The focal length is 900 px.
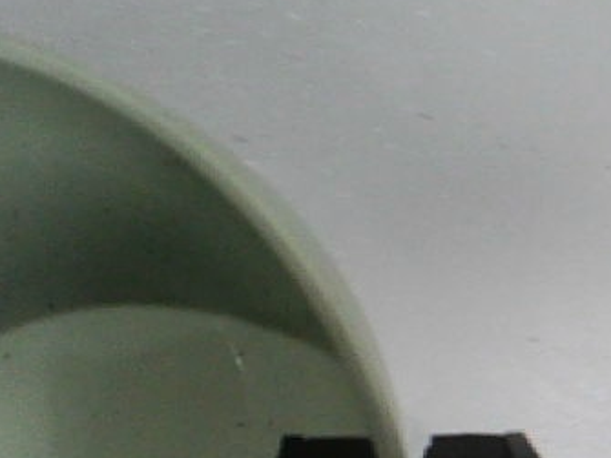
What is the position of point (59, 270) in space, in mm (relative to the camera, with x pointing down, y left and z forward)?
(8, 46, 176)

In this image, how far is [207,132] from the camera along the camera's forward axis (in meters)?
0.225

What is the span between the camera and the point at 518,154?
216mm

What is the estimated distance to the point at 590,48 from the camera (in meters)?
0.214

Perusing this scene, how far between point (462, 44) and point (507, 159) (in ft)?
0.098

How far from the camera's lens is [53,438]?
0.177m

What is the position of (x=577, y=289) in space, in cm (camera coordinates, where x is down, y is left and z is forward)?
(1.5, -6.6, 21.4)

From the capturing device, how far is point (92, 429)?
0.579ft

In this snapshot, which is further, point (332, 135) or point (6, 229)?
point (332, 135)

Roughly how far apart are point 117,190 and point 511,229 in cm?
9.7

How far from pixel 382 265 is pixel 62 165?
0.084 metres

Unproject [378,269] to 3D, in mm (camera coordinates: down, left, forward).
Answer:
(10, -18, 220)

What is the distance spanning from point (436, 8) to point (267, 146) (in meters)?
0.053

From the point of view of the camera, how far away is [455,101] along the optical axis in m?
0.218

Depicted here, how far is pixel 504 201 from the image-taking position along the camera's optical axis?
0.216m

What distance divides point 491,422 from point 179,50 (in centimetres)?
11.9

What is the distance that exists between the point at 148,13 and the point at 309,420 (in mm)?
112

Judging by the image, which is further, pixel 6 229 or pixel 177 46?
pixel 177 46

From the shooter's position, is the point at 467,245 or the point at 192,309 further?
the point at 467,245

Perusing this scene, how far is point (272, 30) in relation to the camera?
0.732 feet

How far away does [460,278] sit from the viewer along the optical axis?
8.56 inches
